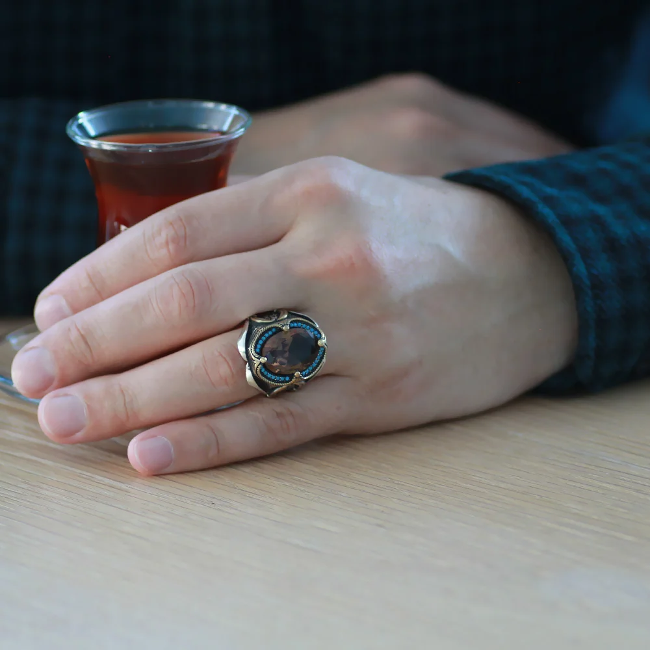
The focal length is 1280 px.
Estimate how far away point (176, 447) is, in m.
0.365
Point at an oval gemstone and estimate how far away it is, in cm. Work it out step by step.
Location: (290, 351)
Edges: (264, 364), (318, 341)
Size in pixels = √((318 − 264)² + (364 − 341)²) = 59 px
Real size ≈ 1.7 cm
Depth = focal length × real size / size in pixels = 1280 × 1.7 / 59 = 36.9 cm
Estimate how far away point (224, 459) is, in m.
0.371
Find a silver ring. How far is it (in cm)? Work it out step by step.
Location: (281, 351)
Edges: (246, 366), (323, 333)
Size in pixels = √((323 − 246)² + (366 − 333)²) = 84 px
Real size ≈ 2.4 cm
Depth = focal length × real size / size in pixels = 1280 × 2.4 / 84 = 36.6 cm
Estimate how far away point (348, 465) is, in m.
0.373
